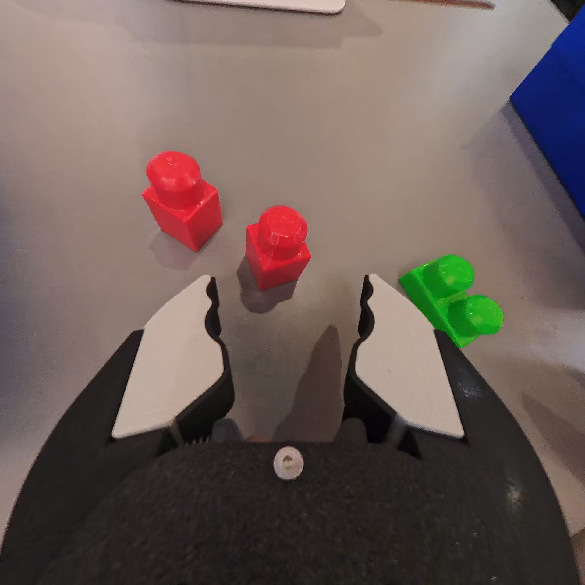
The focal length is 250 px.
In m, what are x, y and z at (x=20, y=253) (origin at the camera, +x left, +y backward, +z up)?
(0.171, -0.154, 0.025)

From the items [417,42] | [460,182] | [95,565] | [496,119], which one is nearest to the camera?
[95,565]

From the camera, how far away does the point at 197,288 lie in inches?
4.32

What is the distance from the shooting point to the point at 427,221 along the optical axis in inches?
8.84

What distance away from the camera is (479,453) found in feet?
0.177

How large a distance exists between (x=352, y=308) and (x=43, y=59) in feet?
1.058

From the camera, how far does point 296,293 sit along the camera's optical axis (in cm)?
18.0

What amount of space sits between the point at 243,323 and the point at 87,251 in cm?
11.4

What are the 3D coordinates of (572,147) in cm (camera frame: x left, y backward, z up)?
(-29.8, -26.1, 15.4)

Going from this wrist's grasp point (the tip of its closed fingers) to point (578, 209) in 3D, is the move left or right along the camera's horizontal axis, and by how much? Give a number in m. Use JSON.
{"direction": "right", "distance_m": 0.313}

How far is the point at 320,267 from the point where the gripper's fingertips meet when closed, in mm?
53

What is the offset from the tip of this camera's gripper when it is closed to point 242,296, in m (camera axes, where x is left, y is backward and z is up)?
(0.034, -0.029, -0.013)

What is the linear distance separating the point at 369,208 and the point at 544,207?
8.04 inches

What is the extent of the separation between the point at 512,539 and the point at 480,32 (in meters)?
0.568

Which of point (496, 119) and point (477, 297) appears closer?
point (477, 297)

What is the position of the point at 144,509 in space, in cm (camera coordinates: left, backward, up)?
(2.6, -4.3, -3.8)

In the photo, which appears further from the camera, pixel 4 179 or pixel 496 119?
pixel 496 119

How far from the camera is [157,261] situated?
16.9cm

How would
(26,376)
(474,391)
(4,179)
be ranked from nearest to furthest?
(474,391) < (26,376) < (4,179)

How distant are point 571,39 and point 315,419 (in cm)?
43.6

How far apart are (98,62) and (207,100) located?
0.096 meters

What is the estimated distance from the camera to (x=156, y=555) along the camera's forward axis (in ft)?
0.126

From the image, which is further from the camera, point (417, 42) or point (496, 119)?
point (417, 42)

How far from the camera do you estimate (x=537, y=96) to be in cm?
28.2

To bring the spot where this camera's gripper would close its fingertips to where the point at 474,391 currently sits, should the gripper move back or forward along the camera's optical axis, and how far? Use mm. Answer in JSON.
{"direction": "back", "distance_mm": 76}

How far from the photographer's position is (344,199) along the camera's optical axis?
0.707 feet

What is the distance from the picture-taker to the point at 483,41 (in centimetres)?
34.6
